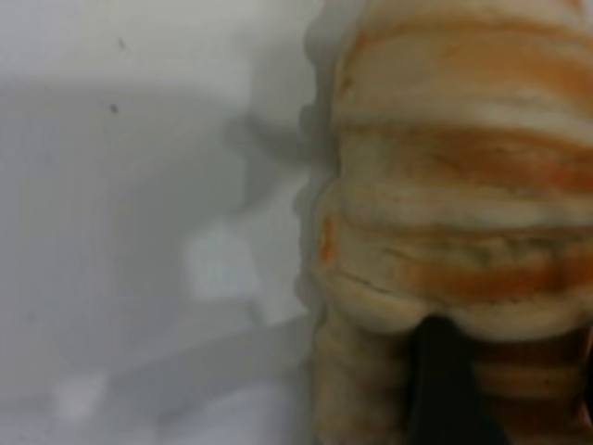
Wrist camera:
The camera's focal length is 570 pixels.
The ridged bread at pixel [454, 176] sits 10.4cm from the camera.
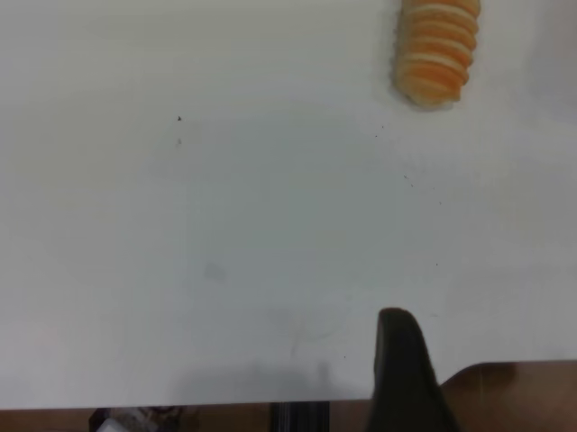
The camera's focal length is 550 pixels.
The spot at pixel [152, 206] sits 45.1cm from the camera.
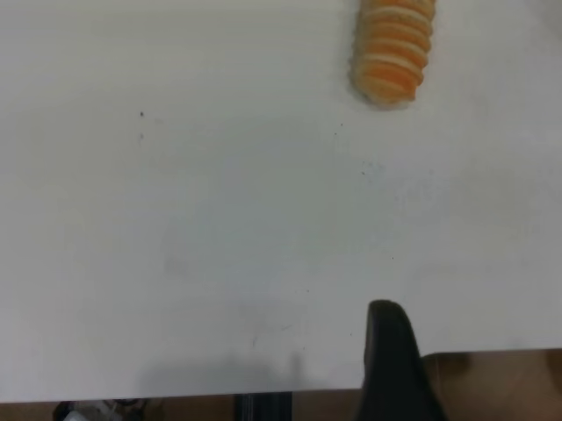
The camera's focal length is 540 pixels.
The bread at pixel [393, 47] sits 45.4cm from the camera.
